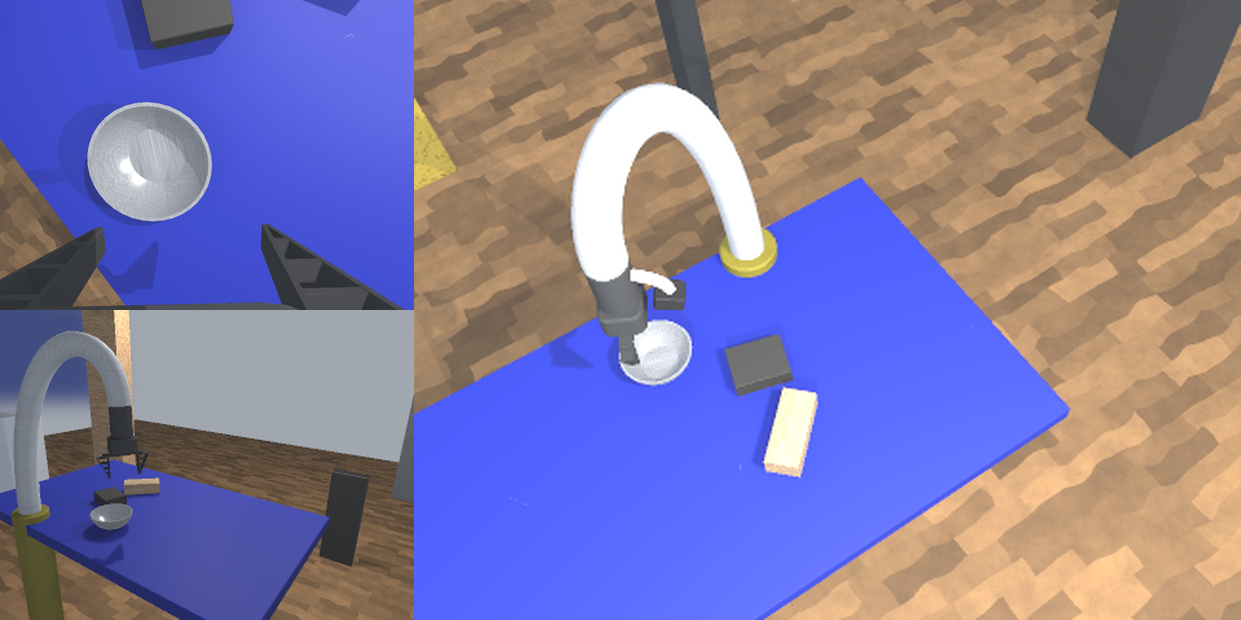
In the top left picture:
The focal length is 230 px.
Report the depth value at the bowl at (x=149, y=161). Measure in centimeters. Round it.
Around 23 cm
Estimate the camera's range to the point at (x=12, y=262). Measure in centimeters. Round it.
Around 126 cm
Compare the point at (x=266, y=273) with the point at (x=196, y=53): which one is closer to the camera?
The point at (x=196, y=53)
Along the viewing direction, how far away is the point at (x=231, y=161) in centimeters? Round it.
Around 23 cm
